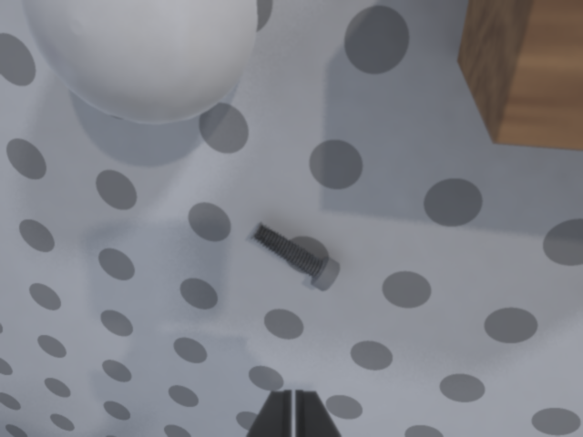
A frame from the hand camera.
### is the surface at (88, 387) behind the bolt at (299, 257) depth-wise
yes

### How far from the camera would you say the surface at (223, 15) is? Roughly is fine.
11 cm

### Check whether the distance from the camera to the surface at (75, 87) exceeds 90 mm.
yes

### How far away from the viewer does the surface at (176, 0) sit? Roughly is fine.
10 cm

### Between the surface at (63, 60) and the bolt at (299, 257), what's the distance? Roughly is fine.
12 cm

